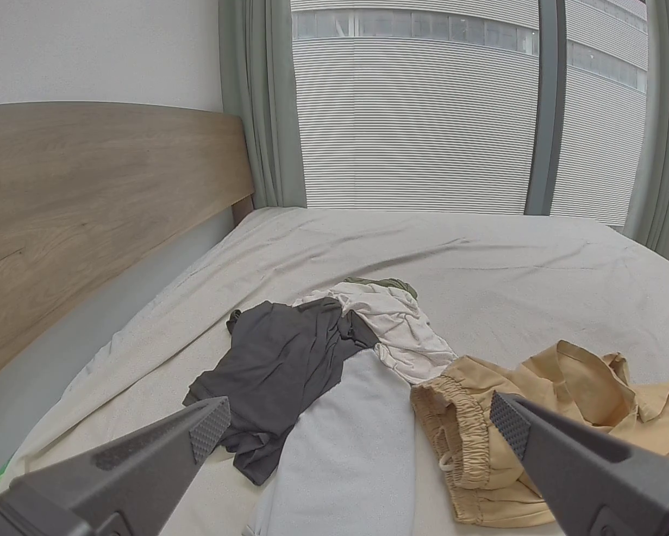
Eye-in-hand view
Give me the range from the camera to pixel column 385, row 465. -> Somewhere near 29.5 centimetres.
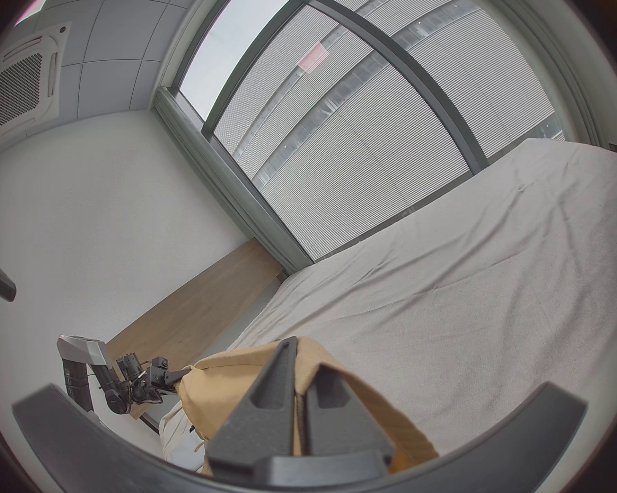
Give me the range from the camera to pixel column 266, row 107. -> Somewhere near 113.8 centimetres.
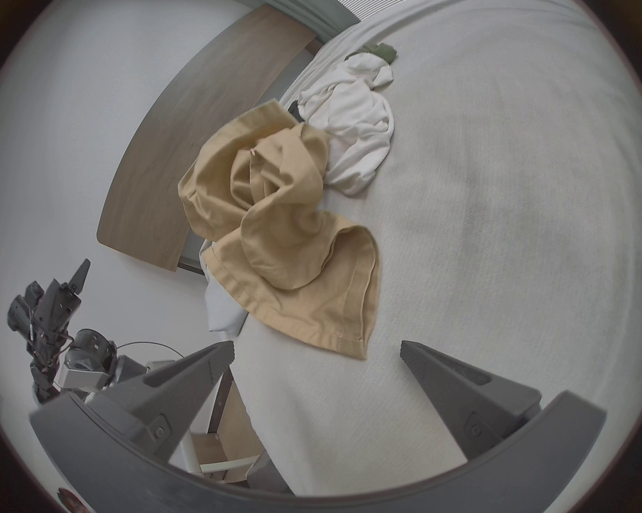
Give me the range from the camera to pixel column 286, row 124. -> Somewhere near 16.8 centimetres.
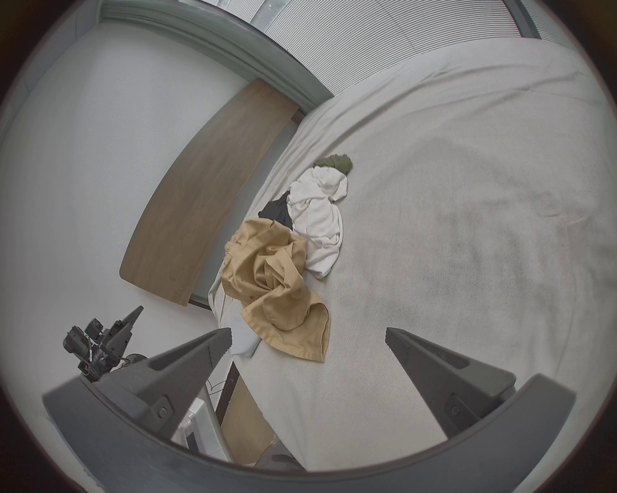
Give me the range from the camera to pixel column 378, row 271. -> Somewhere near 22.9 centimetres.
